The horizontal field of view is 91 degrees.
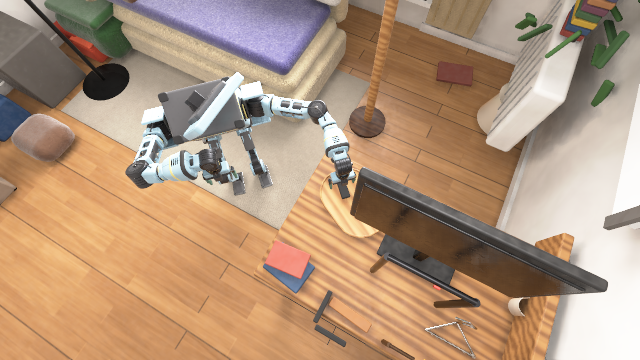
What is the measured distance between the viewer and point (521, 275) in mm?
1054

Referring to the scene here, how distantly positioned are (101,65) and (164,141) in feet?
7.49

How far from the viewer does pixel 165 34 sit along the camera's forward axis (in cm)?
270.2

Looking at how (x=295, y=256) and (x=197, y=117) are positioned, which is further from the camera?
(x=295, y=256)

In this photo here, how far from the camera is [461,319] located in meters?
1.38

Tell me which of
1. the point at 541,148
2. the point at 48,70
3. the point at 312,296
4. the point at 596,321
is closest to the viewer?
the point at 596,321

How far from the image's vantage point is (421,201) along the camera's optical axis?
1.00 m

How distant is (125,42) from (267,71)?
161.1cm

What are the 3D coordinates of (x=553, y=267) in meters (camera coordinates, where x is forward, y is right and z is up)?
(0.920, 0.680, -0.255)

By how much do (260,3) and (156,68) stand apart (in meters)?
1.26

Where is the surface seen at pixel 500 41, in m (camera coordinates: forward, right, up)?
(2.905, 1.659, 1.273)

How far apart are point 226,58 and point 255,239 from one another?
1474 mm

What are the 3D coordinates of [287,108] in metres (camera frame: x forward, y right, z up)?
(1.557, -0.160, 0.352)

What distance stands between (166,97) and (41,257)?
1.97 metres

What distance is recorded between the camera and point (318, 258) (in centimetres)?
162.8

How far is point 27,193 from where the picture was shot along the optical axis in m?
2.62

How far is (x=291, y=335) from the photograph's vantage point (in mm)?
2171

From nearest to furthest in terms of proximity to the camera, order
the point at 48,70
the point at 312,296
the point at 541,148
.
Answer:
1. the point at 312,296
2. the point at 541,148
3. the point at 48,70

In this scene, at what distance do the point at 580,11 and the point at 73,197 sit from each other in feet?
12.36

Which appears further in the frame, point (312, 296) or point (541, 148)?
point (541, 148)

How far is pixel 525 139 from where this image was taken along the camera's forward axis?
2701 mm

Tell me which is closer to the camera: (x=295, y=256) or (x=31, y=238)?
(x=295, y=256)

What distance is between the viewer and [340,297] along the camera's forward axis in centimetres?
155.4
